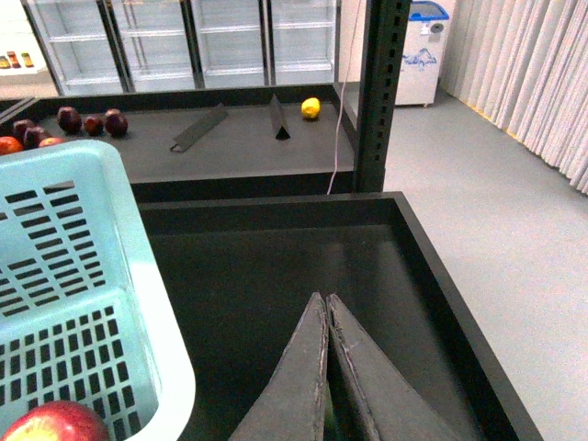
Which object has the greater depth, the surface at (342, 182) or the surface at (402, 265)?
The surface at (342, 182).
Along the viewing direction, how far away is the surface at (153, 319)?
221mm.
Which of the surface at (325, 254) and the surface at (41, 401) is at the front, depth-wise?
The surface at (41, 401).
What's the z-distance of the surface at (288, 254) from the camera?
750mm.
